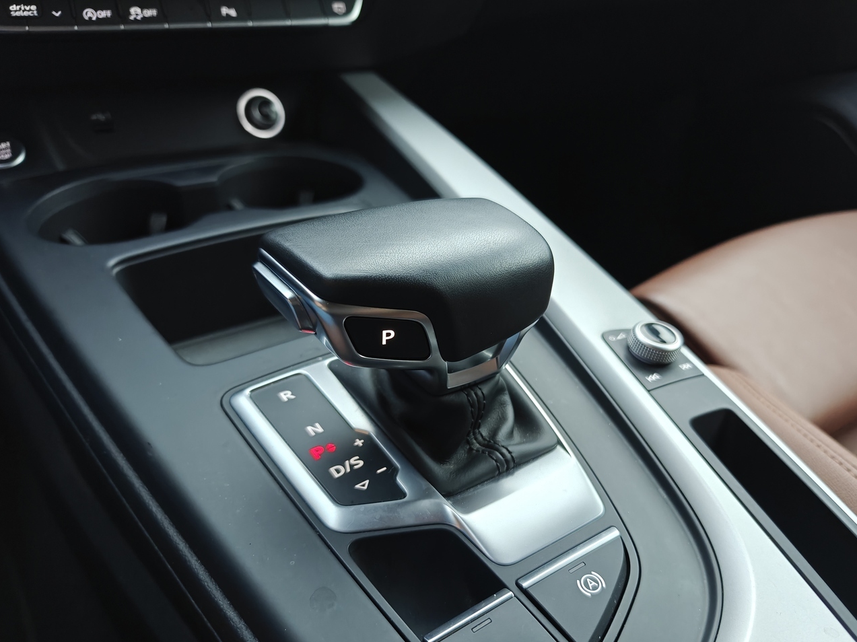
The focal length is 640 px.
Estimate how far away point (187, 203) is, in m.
0.363
